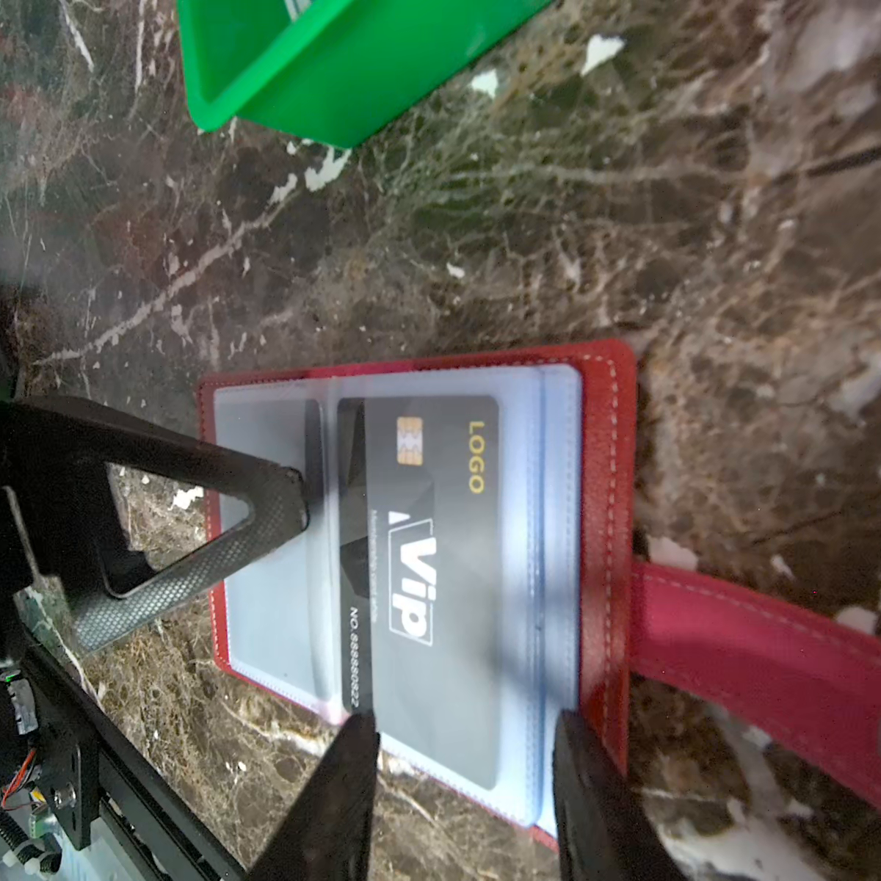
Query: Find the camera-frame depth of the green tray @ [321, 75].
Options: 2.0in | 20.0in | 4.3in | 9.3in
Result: 4.3in
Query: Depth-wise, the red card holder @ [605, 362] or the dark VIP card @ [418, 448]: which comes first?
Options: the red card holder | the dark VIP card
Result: the red card holder
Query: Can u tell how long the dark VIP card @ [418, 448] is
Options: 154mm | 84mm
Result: 84mm
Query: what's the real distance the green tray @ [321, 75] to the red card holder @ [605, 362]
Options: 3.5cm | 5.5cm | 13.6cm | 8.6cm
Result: 8.6cm
